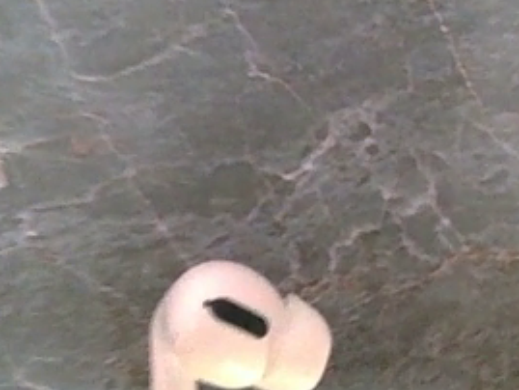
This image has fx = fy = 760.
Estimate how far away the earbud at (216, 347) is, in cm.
11.0
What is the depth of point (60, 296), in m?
0.107
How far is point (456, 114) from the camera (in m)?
0.096
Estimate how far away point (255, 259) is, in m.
0.103
